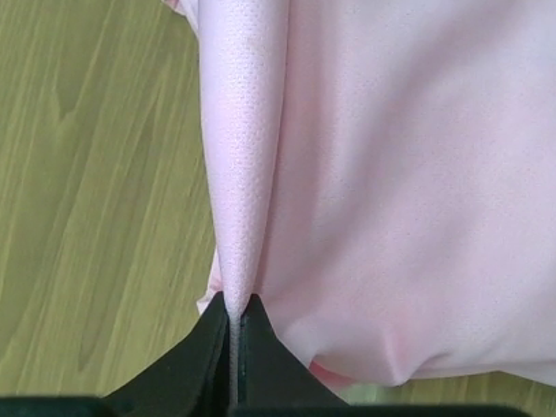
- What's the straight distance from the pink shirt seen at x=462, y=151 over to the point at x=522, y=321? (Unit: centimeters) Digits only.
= 5.4
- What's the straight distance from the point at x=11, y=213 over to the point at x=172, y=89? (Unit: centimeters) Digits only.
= 13.9
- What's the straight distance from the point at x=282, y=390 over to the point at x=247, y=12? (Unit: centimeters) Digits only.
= 10.0
